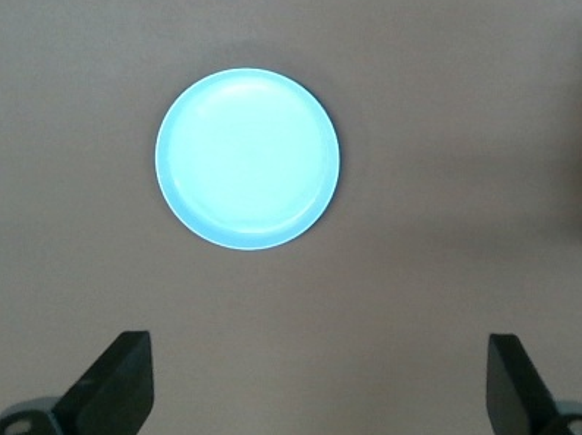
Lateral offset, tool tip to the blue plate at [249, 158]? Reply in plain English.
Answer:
The side offset from the fingertips to the blue plate works out to 3.9 inches left.
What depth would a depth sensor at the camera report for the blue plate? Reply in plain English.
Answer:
By my estimate, the blue plate is 23.2 inches from the camera.
